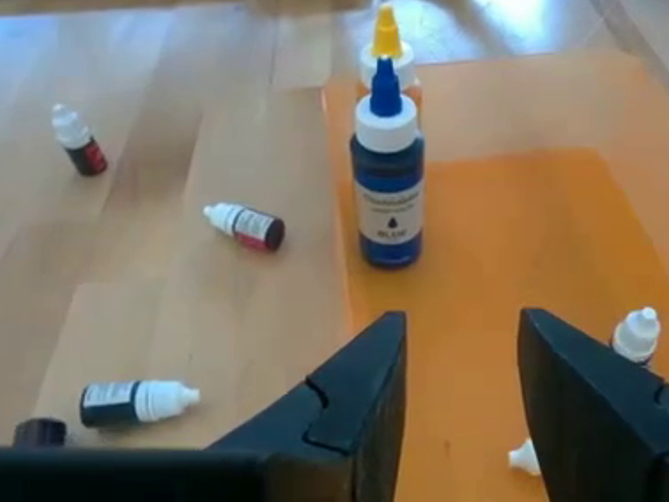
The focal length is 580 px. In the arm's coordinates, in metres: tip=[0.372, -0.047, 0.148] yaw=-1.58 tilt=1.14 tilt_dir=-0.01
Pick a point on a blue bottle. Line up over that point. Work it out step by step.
Blue bottle: pixel (388, 179)
Where the gripper would land: below the picture
Gap right in the picture ≈ -0.017 m
Gap up in the picture ≈ 0.142 m
Picture right, in the arm's axes = (cos(yaw), sin(yaw)) = (cos(-1.58), sin(-1.58)) = (-0.009, -1.000)
Picture up, in the arm's axes = (-sin(yaw), cos(yaw)) = (1.000, -0.009)
Move = gap right × picture right + gap up × picture up = -0.017 × (-0.009, -1.000) + 0.142 × (1.000, -0.009) = (0.142, 0.016) m
Goal = tip + move = (0.372, -0.047) + (0.142, 0.016) = (0.514, -0.031) m
Distance to move = √(0.142² + 0.016²) = 0.143 m
Lined up to begin with (within 0.02 m)? 0.143 ≥ 0.02, so no
